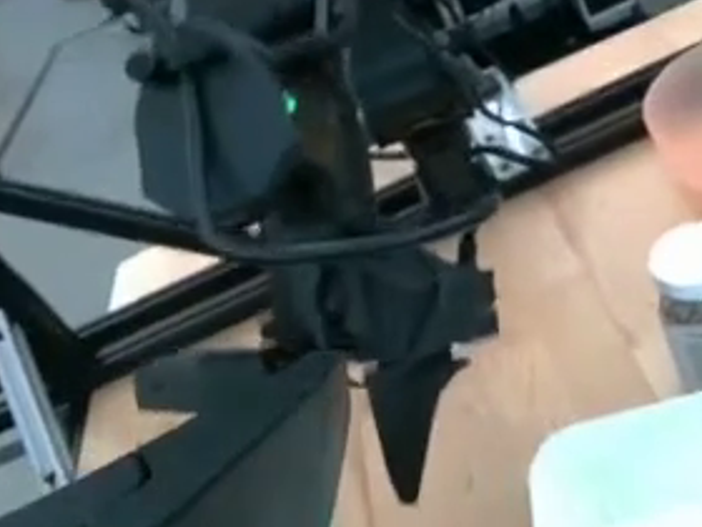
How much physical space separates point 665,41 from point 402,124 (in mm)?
305

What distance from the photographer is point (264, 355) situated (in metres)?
0.362

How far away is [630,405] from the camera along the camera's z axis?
0.470 metres

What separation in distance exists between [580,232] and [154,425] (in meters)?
0.363

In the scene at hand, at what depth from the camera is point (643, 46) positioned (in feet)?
2.435

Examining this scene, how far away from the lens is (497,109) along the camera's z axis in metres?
0.733

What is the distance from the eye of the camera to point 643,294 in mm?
529

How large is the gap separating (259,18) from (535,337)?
292mm

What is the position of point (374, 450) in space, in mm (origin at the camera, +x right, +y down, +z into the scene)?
(18, 123, 543)

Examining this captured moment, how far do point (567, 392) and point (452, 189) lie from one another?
8.63 inches

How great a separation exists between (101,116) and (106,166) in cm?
53.3

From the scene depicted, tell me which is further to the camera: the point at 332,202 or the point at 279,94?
the point at 332,202

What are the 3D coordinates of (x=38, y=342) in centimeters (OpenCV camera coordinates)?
(-24.2, 6.2, 70.0)

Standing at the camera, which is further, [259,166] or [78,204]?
[78,204]

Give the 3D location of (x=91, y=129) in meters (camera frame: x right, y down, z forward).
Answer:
(-1.056, -0.565, 3.615)

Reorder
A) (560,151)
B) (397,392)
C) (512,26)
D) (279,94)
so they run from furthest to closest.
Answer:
(512,26)
(560,151)
(397,392)
(279,94)

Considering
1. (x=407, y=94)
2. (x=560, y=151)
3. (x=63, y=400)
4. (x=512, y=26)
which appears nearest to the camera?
(x=407, y=94)

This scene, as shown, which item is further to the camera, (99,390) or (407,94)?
(99,390)

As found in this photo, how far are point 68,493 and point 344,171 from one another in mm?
305

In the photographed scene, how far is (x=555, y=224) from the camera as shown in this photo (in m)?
0.623

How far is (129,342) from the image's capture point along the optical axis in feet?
2.429

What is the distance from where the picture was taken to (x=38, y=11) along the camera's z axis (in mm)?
5265

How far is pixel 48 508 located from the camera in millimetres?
69
